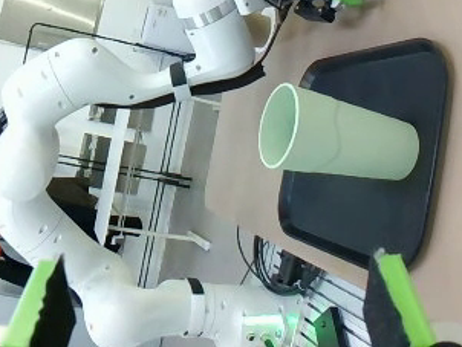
- Check the length of the mint cup.
- about 0.175 meters
- What's the grasp width for the mint cup?
- about 0.072 meters
